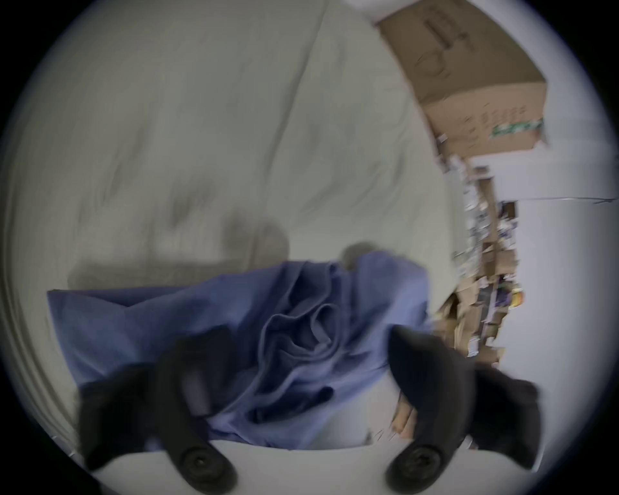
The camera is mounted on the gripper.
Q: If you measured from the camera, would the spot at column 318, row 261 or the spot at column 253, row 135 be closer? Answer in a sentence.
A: The spot at column 253, row 135 is closer.
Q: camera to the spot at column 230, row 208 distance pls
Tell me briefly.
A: Close to 109 millimeters.
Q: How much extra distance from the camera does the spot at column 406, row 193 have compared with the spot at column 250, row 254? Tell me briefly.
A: 138 millimeters, approximately.
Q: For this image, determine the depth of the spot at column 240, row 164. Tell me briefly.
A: 110 millimeters, roughly.
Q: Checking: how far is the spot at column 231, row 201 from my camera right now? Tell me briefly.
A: Roughly 109 millimeters from the viewpoint.
